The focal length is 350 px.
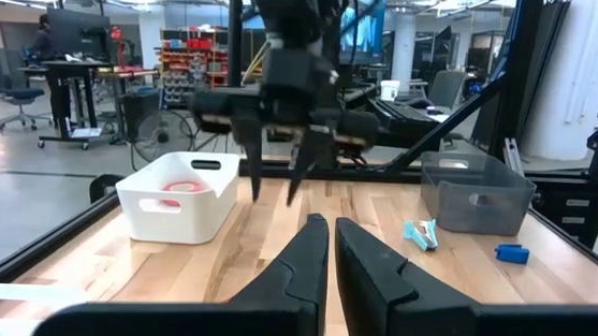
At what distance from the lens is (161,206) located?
1.321ft

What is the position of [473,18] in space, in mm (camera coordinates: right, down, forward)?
(1658, -1416, 3278)

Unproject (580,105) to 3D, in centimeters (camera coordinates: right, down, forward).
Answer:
(247.5, -54.9, 302.9)

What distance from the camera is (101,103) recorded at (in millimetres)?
3581

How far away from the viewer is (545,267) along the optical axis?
410mm

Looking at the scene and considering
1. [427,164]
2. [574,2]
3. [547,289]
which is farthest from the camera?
[574,2]

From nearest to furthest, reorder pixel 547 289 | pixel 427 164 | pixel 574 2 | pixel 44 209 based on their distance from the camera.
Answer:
pixel 547 289 → pixel 427 164 → pixel 44 209 → pixel 574 2

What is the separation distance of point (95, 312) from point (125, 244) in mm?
413

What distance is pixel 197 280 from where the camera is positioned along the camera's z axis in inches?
13.54

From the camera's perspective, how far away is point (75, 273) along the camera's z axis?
35.5cm

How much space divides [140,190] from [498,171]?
0.540 metres

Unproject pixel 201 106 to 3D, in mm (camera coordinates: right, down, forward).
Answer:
(-90, -56, 320)

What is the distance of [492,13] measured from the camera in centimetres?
320.7

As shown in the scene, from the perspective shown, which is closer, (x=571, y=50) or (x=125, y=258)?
(x=125, y=258)

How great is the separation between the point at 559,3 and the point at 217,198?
3.752m

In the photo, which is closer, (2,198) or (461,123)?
(461,123)

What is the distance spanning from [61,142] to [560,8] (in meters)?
4.556

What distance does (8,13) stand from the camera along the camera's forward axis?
349.8 cm

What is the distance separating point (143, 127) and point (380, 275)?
3.232 m

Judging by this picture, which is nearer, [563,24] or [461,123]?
[461,123]

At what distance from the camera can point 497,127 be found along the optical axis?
0.689m

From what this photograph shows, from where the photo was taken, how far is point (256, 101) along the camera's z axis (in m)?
0.312

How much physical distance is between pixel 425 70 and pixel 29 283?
3.577 m
